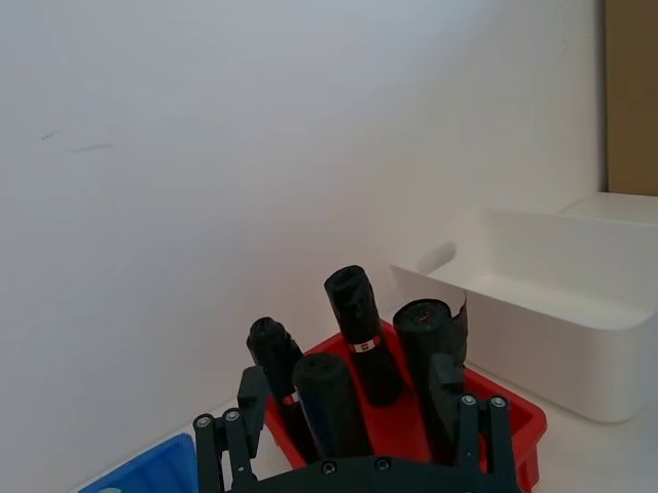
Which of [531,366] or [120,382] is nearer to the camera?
[531,366]

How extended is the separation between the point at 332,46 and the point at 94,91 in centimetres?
28.2

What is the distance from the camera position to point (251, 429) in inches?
6.13

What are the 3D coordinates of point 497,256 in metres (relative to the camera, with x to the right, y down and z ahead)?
(0.250, 0.023, 0.608)

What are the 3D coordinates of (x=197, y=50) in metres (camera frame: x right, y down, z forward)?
(-0.147, -0.210, 0.444)

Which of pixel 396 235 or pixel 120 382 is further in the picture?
pixel 396 235

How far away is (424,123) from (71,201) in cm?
46.6

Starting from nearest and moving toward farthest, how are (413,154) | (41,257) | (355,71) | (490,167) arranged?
1. (41,257)
2. (355,71)
3. (413,154)
4. (490,167)

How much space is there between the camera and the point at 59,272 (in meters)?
0.42

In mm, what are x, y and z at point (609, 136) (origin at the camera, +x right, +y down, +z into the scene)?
(539, -203, 777)

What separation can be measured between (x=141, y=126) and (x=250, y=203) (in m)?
0.15

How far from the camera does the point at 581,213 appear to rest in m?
0.76

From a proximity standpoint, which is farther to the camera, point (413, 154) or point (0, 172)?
point (413, 154)

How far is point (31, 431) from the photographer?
432mm

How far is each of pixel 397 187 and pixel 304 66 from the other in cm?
21.4

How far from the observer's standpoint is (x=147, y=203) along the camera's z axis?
447mm

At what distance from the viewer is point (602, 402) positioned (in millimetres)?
340

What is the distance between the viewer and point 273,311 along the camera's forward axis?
545 millimetres

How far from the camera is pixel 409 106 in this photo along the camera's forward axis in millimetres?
583

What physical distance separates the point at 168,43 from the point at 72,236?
228 millimetres

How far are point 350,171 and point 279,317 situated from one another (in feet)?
0.73

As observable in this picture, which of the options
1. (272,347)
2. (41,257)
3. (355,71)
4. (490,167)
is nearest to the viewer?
(272,347)

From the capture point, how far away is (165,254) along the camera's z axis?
465 mm
